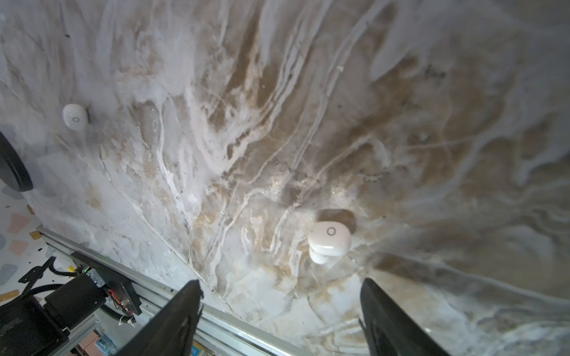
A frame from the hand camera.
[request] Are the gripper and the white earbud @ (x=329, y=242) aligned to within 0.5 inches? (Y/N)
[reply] N
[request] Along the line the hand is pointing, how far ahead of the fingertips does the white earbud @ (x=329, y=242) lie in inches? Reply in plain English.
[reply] Along the gripper's pointing direction, the white earbud @ (x=329, y=242) lies ahead of the fingertips by 0.6 inches.
